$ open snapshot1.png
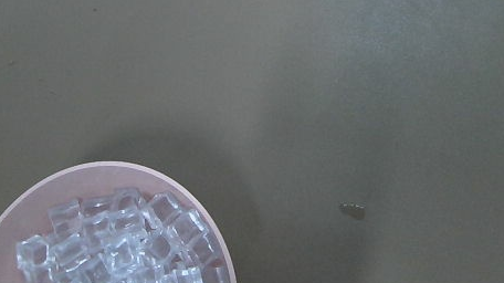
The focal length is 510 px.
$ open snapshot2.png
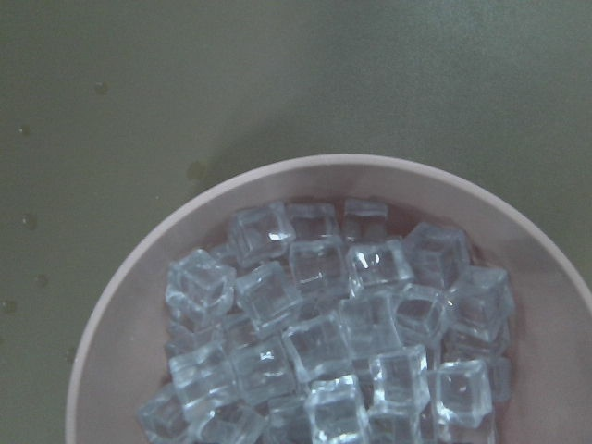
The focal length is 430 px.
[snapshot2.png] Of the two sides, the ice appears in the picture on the right.
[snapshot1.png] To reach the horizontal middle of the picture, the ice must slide right.
